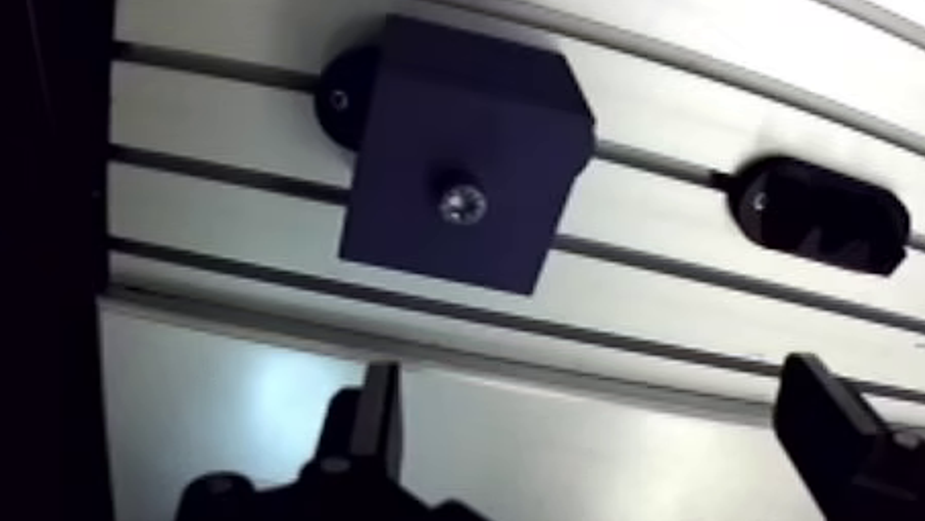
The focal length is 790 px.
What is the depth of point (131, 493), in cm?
44.6
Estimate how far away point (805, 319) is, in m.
0.394
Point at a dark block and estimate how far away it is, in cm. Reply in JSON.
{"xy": [480, 121], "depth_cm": 25.6}
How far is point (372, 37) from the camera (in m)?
0.307
